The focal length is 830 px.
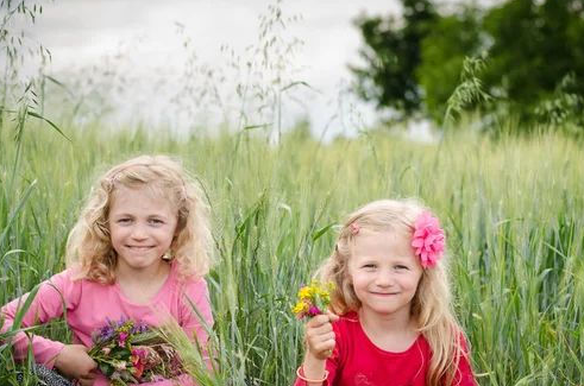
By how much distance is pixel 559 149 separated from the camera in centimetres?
412

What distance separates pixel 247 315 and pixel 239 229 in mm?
261

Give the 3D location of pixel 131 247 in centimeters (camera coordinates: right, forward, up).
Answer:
(-47, 243, -16)

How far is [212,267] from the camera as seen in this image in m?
2.54

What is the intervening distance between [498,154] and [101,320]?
82.9 inches

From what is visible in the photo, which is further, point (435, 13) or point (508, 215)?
point (435, 13)

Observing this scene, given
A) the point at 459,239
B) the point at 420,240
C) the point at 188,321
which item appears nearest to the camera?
the point at 420,240

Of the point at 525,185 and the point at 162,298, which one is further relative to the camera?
the point at 525,185

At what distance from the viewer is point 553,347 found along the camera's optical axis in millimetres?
2350

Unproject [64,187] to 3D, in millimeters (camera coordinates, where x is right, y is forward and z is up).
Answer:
(-784, 2846, 21)

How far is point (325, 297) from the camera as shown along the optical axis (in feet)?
5.48

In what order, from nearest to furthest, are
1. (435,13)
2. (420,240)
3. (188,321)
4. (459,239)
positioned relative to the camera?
(420,240), (188,321), (459,239), (435,13)

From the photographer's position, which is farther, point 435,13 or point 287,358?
point 435,13

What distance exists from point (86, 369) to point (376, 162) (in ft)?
4.84

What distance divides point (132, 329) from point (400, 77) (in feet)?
96.4

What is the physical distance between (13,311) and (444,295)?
3.85 feet

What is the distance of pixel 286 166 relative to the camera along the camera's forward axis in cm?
359

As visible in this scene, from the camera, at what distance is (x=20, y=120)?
89.5 inches

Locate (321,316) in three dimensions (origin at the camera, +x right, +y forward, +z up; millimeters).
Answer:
(66, 1851, -276)

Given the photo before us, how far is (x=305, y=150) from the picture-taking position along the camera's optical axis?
16.2ft

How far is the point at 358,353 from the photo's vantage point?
7.12 feet

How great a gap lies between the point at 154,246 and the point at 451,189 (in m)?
1.56

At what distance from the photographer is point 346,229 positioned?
2.24 metres
